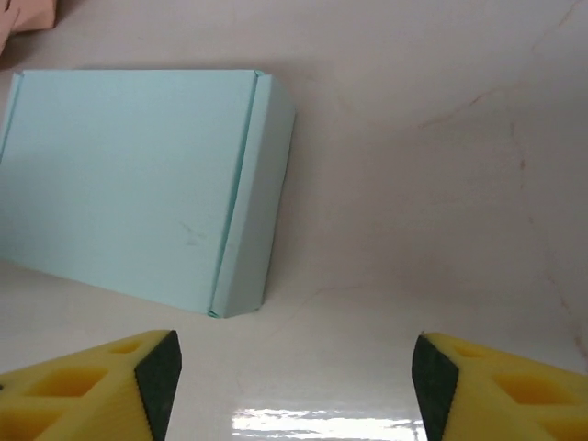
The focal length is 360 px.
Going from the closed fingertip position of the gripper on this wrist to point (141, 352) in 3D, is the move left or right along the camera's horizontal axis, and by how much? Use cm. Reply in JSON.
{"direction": "left", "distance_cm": 3.4}

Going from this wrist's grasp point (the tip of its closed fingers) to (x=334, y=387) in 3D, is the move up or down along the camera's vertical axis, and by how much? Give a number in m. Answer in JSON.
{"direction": "down", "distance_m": 0.042}

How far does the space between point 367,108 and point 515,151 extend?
0.221ft

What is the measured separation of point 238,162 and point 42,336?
0.592 feet

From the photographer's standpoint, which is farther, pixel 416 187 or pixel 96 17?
pixel 96 17

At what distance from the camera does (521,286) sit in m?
0.145

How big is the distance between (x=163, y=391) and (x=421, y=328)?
0.111m

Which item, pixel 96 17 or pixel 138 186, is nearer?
pixel 138 186

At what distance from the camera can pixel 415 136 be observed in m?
0.166

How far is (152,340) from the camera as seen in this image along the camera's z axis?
83mm

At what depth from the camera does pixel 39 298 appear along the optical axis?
0.745ft

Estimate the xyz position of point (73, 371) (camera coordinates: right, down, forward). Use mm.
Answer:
(-44, 30, 71)

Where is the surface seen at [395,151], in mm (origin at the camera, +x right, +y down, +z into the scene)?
(48, -32, 168)

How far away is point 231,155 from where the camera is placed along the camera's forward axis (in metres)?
0.148

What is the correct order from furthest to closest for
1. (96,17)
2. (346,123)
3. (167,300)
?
1. (96,17)
2. (346,123)
3. (167,300)

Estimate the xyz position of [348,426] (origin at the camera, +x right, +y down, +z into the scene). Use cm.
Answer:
(2.5, 9.2, 16.0)

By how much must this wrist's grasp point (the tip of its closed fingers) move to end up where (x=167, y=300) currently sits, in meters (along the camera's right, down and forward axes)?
(-0.053, -0.001, 0.054)

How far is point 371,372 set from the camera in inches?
6.28

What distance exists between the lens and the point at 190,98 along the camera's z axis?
0.158 metres

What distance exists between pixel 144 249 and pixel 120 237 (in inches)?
0.56

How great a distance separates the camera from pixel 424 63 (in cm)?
16.8

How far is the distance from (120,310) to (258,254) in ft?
0.321

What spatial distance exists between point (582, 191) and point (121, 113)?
0.661 ft

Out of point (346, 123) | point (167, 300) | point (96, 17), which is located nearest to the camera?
point (167, 300)

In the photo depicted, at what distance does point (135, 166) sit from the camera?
0.162 meters

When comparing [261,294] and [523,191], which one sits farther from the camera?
[261,294]

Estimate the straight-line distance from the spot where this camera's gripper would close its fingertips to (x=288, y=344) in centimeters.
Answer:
8.3
